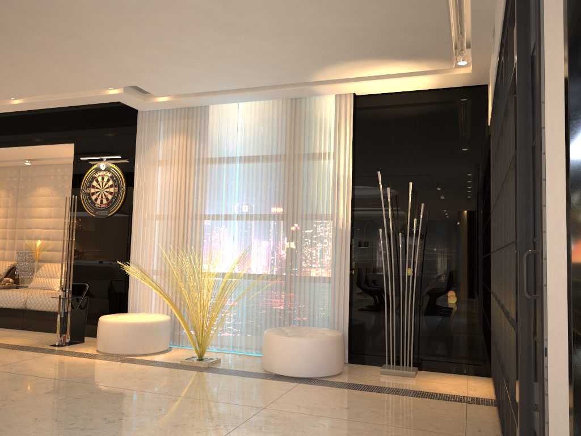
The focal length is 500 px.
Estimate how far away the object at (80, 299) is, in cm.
552.7
